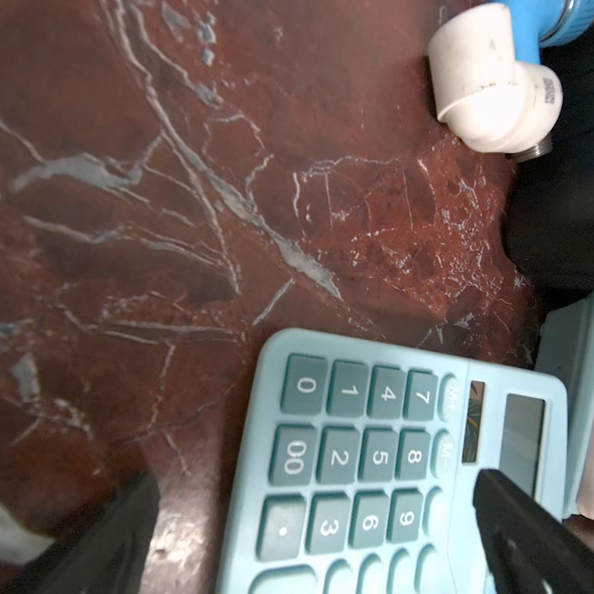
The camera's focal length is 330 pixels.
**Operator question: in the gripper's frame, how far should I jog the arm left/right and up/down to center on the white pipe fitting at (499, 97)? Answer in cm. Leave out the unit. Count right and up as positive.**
(7.8, 9.5)

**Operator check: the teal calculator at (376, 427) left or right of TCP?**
right

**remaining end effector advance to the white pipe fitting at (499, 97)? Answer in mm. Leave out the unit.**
99

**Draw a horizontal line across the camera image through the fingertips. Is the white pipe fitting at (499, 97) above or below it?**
above

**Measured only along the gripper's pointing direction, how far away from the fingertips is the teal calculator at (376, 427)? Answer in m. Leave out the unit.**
0.029

